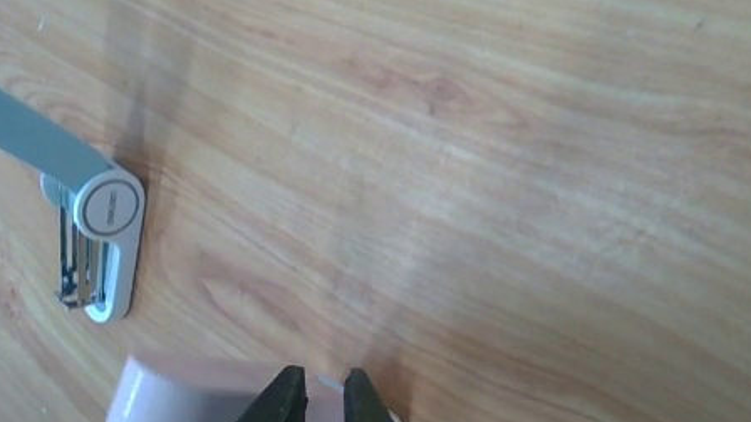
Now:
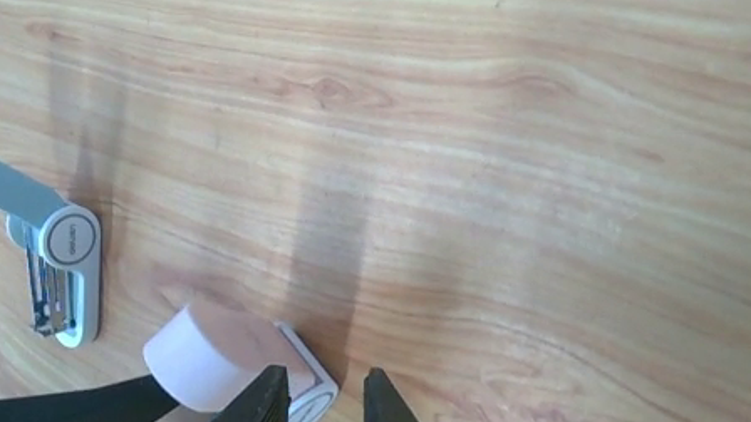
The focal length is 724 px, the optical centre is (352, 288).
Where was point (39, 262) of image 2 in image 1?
[72, 227]
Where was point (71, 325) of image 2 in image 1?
[100, 299]
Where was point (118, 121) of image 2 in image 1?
[179, 79]
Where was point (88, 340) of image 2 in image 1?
[117, 317]
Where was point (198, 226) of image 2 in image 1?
[257, 221]
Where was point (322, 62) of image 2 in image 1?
[440, 57]
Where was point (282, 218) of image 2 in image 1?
[359, 235]
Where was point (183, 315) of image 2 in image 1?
moved
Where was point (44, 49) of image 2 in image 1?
out of view
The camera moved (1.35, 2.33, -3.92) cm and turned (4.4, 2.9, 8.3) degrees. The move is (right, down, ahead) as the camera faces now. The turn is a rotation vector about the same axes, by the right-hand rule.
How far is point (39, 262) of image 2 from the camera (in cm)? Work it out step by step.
Same point in image 1: (72, 227)
Lens distortion: small
Without the rotation = (72, 227) rotated by (-4.4, -2.9, -8.3) degrees = (28, 326)
Disparity in y = 326 − 262 = 64 px
Pixels from centre = 326 − 288 = 38 px
Depth = (focal length × move down − pixels from centre × move ahead) ÷ disparity = (724 × 2.33 − 38 × (-3.92)) ÷ 64 = (1686.92 − (-148.96)) ÷ 64 = 1835.88 ÷ 64 = 28.7 cm
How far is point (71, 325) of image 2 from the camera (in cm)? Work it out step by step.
Same point in image 1: (100, 299)
Lens distortion: small
Without the rotation = (100, 299) rotated by (-4.4, -2.9, -8.3) degrees = (65, 395)
Disparity in y = 395 − 325 = 70 px
Pixels from centre = 395 − 288 = 107 px
Depth = (focal length × move down − pixels from centre × move ahead) ÷ disparity = (724 × 2.33 − 107 × (-3.92)) ÷ 70 = (1686.92 − (-419.44)) ÷ 70 = 2106.36 ÷ 70 = 30.1 cm
